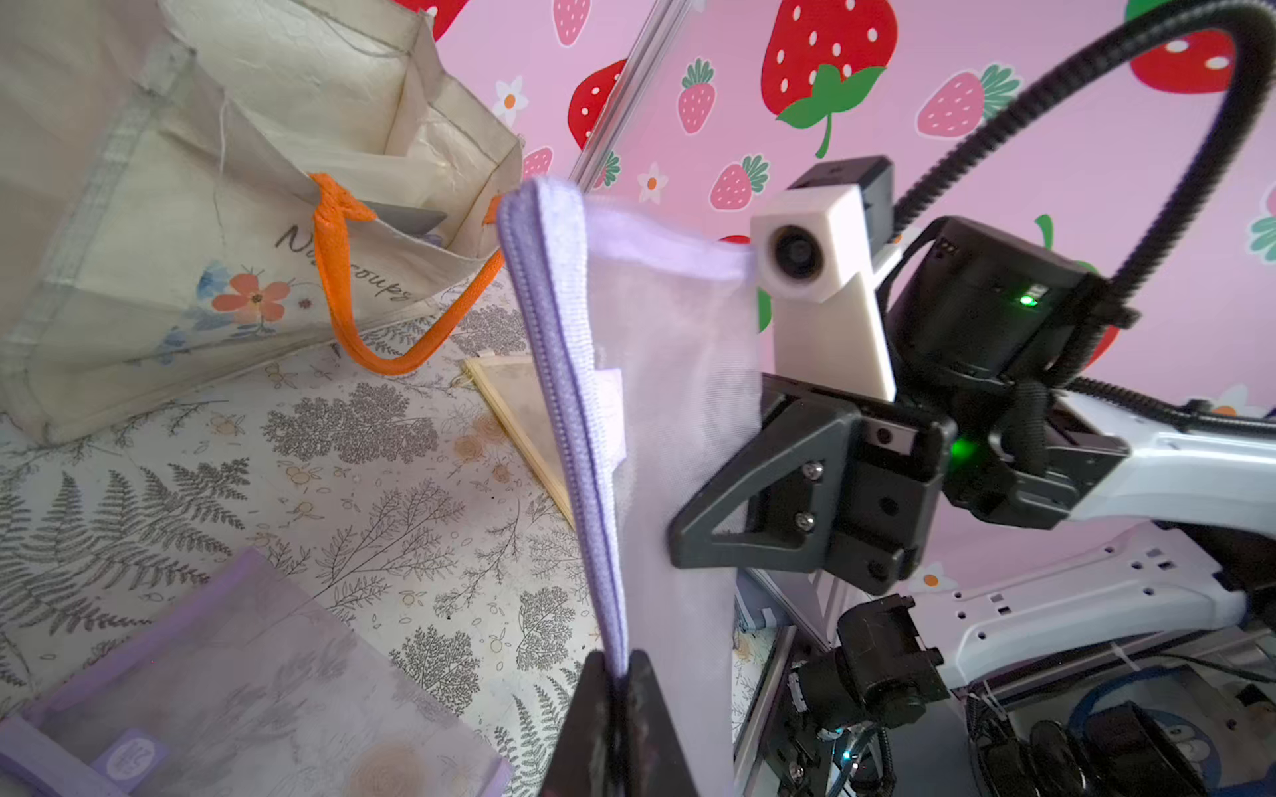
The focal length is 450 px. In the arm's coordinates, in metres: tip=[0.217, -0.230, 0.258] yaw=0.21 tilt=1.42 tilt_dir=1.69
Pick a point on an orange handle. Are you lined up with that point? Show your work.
Orange handle: at (339, 206)
Spot straight below the gripper: below the picture
Offset right in the picture ≈ -0.148 m
Offset up in the picture ≈ 0.205 m
Picture right, in the arm's axes = (cos(yaw), sin(yaw)) = (cos(0.21), sin(0.21)) = (0.978, 0.208)
Picture up, in the arm's axes = (-sin(yaw), cos(yaw)) = (-0.208, 0.978)
Move = offset right × picture right + offset up × picture up = -0.148 × (0.978, 0.208) + 0.205 × (-0.208, 0.978) = (-0.187, 0.170) m
New position = tip + move = (0.217, -0.230) + (-0.187, 0.170) = (0.030, -0.060) m
Distance to move = √((-0.187)² + 0.170²) = 0.253 m
Lined up (within 0.02 m)? 0.253 ≥ 0.02, so no
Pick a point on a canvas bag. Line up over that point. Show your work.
Canvas bag: at (175, 109)
Spot straight below the gripper: below the picture
Offset right in the picture ≈ -0.208 m
Offset up in the picture ≈ 0.182 m
Picture right, in the arm's axes = (cos(yaw), sin(yaw)) = (cos(0.21), sin(0.21)) = (0.978, 0.208)
Picture up, in the arm's axes = (-sin(yaw), cos(yaw)) = (-0.208, 0.978)
Move = offset right × picture right + offset up × picture up = -0.208 × (0.978, 0.208) + 0.182 × (-0.208, 0.978) = (-0.241, 0.135) m
New position = tip + move = (0.217, -0.230) + (-0.241, 0.135) = (-0.024, -0.095) m
Distance to move = √((-0.241)² + 0.135²) = 0.276 m
Lined up before the move (within 0.02 m)? 0.276 ≥ 0.02, so no
